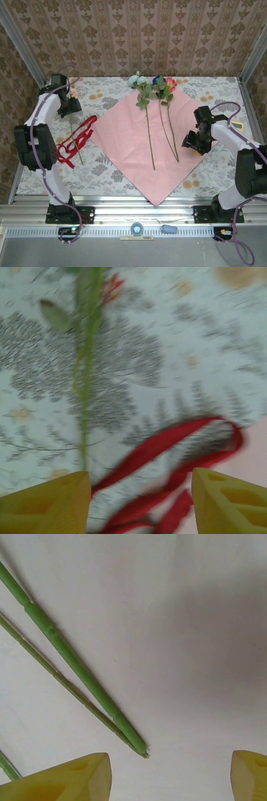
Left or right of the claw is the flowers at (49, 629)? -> Left.
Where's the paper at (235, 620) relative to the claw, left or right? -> Right.
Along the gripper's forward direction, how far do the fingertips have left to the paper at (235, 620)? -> 0.045 meters.
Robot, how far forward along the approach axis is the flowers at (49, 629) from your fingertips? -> 0.065 meters.
